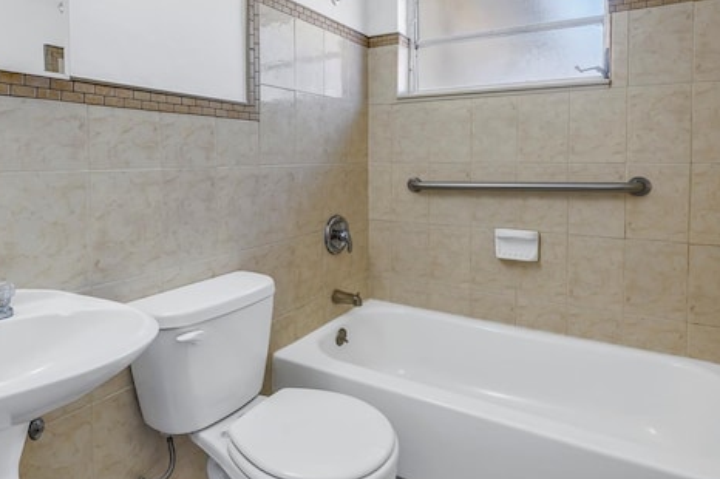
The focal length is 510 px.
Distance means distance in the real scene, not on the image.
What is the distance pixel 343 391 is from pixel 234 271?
59cm

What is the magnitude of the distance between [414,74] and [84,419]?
6.96 feet

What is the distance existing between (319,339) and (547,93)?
55.8 inches

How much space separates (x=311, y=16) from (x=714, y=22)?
1493mm

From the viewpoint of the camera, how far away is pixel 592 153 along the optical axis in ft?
7.07

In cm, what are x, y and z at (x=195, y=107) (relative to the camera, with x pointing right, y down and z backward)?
(-53, -42, -162)

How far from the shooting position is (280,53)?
1.96 m

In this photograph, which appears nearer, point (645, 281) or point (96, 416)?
point (96, 416)

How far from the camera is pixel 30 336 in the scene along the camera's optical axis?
3.47 ft

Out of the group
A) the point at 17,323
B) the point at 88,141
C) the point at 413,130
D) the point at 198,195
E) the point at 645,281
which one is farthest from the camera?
the point at 413,130

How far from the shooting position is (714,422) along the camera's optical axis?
71.3 inches

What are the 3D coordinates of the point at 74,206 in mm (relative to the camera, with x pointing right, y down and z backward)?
(-748, -87, -1294)

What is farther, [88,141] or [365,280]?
[365,280]

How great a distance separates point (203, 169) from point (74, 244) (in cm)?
50

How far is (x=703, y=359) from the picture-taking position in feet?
6.70

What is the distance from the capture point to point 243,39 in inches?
70.6

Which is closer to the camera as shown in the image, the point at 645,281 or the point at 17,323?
the point at 17,323

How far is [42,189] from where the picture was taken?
4.00ft

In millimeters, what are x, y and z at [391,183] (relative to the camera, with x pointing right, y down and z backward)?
(154, -284, -2605)

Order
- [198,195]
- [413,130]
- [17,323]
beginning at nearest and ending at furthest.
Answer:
[17,323]
[198,195]
[413,130]

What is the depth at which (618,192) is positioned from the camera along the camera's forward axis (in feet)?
6.93

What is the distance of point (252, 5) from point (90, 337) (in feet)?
4.24

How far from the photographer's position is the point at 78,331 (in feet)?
3.60
